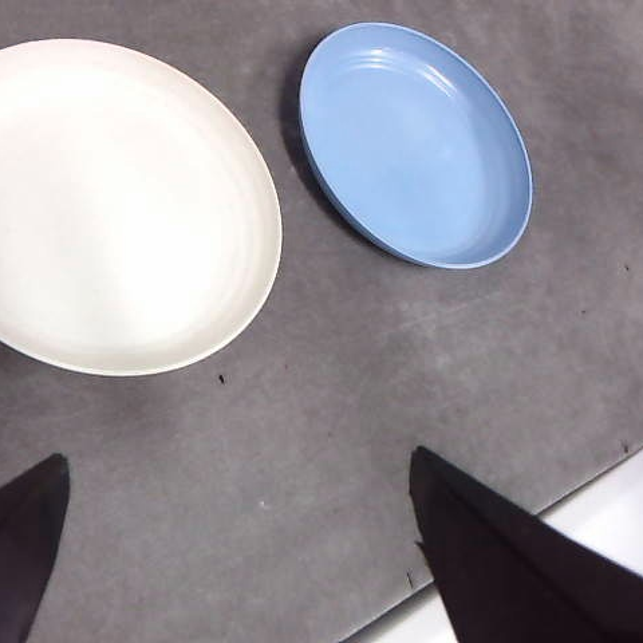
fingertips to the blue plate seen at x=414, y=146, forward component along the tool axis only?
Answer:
~15.0 inches
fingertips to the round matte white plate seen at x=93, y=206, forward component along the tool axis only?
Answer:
~9.7 inches
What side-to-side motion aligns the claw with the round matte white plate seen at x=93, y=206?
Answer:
Left 3.4 inches
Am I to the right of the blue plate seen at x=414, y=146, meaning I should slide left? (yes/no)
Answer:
No
